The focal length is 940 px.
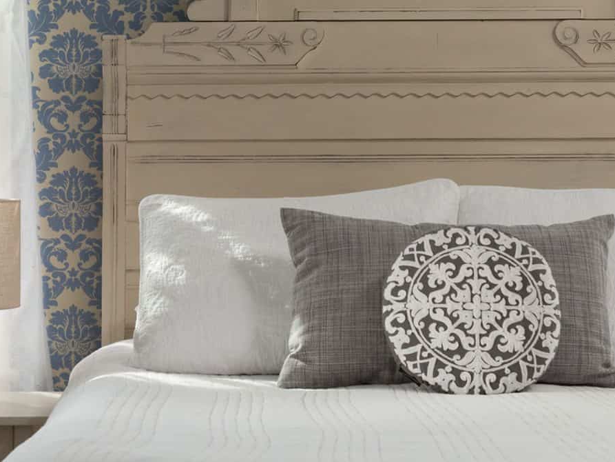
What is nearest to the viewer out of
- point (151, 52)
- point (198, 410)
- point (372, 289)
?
point (198, 410)

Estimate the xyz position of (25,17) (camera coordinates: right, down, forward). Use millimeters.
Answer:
(-752, -568, 2469)

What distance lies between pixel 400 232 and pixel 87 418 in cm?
71

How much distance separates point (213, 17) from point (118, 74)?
0.96 ft

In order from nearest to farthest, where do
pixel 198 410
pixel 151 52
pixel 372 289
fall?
pixel 198 410, pixel 372 289, pixel 151 52

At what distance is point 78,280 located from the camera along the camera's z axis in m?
2.55

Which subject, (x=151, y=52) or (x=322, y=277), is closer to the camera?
(x=322, y=277)

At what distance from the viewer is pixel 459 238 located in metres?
1.75

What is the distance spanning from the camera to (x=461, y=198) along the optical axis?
2.10 metres

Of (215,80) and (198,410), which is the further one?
(215,80)

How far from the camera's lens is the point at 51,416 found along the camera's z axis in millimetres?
1583

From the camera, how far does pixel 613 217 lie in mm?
1870

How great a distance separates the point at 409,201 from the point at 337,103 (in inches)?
19.0

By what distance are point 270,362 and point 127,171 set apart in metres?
0.78

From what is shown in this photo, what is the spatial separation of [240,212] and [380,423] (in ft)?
2.46

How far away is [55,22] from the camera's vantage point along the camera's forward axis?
254cm

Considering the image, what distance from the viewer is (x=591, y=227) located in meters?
1.84

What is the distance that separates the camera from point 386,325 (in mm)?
1672

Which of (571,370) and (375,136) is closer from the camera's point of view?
(571,370)

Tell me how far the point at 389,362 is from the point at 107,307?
955mm

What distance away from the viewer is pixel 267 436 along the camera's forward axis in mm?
1277

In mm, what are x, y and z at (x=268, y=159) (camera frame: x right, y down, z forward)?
(-101, -183, 2418)

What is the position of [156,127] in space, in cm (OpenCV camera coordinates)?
(-39, -27, 240)
